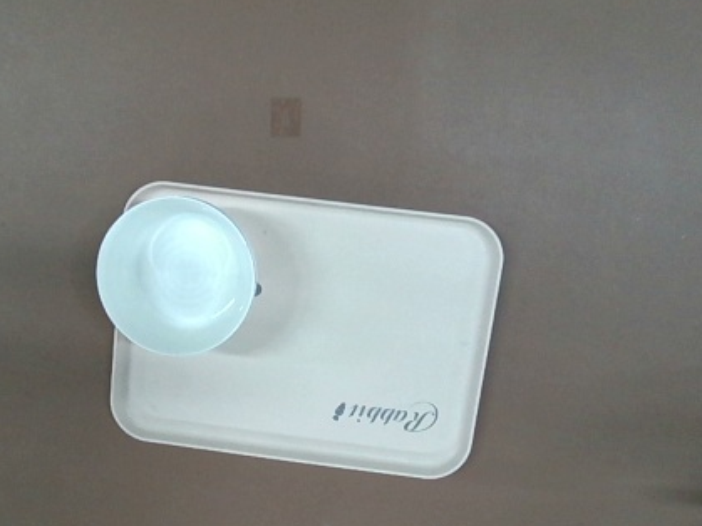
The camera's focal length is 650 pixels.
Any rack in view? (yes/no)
No.
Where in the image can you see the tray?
column 397, row 362
